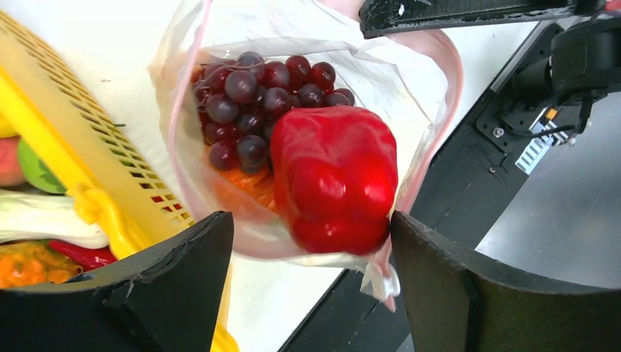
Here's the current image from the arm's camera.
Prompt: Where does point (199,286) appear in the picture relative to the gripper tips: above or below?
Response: In the picture, point (199,286) is below the gripper tips.

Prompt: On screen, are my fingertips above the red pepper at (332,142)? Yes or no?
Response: No.

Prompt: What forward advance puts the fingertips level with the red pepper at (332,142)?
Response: About 24 mm, forward only.

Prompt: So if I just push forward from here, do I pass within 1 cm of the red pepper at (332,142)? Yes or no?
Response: No

